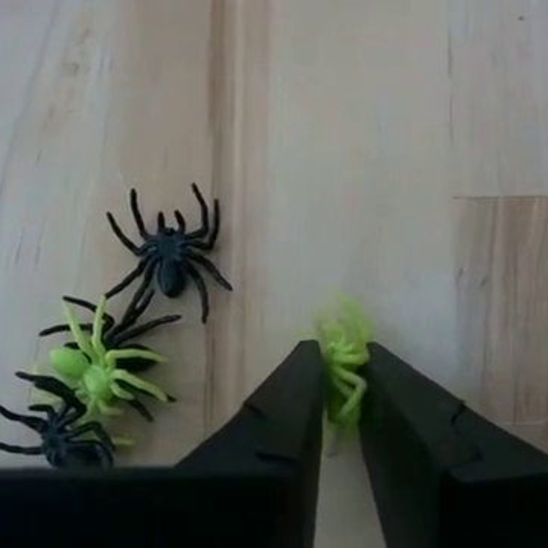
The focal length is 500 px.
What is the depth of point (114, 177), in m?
0.123
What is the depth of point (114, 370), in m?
0.107
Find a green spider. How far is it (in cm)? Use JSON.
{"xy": [82, 364], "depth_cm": 10.9}
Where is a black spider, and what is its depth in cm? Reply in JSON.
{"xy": [72, 451], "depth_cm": 10.5}
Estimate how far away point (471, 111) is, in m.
0.117
